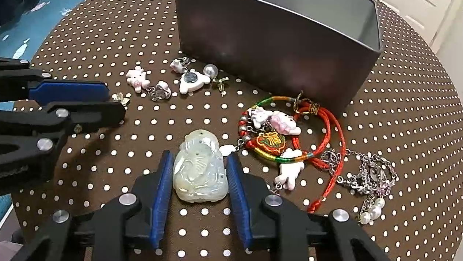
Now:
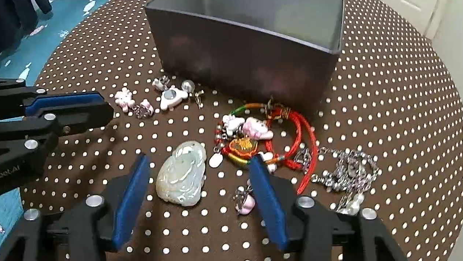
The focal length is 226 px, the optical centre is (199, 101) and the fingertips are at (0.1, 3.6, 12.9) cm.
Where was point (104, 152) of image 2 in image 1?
[109, 135]
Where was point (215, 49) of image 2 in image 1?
[244, 33]
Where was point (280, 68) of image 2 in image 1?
[312, 61]
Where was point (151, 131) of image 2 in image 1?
[167, 116]
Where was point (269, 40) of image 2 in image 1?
[307, 27]
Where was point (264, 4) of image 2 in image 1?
out of view
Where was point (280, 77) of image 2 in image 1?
[311, 71]
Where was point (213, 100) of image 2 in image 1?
[236, 88]
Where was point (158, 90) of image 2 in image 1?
[176, 72]
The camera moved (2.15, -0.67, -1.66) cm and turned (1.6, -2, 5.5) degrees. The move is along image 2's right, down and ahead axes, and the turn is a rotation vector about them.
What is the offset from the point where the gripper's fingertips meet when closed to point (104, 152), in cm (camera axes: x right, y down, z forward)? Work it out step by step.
Match in image 1: (109, 135)
Lens distortion: too large to triangulate
Depth: about 16.1 cm
Right of the camera: about -7.3 cm
Down from the camera: about 3.9 cm
From the fingertips = (right, down, depth) - fingertips = (-7.3, 3.9, 16.1) - (0.1, 3.6, 12.9) = (-7.4, 0.3, 3.2) cm
Between the fingers? no
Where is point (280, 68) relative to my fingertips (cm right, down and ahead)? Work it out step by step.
Match in image 1: (312, 61)
Lens distortion: too large to triangulate
Depth: about 13.3 cm
Right of the camera: about 5.0 cm
Down from the camera: about -2.1 cm
From the fingertips = (right, down, depth) - fingertips = (5.0, -2.1, 13.3) - (0.1, 3.6, 12.9) = (4.9, -5.7, 0.4) cm
Between the fingers? no
